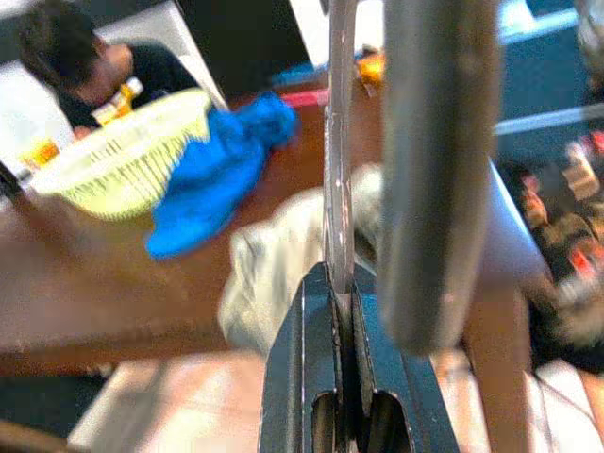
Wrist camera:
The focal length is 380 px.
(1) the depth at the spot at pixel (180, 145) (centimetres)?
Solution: ~50.5 cm
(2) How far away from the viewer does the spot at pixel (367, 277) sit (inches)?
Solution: ~3.4 in
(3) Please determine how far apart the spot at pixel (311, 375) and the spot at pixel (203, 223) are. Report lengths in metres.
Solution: ~0.361 m
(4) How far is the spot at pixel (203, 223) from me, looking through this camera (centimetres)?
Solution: ~41.1 cm
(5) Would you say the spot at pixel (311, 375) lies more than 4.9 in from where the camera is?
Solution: No
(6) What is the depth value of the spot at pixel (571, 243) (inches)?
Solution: ~15.3 in
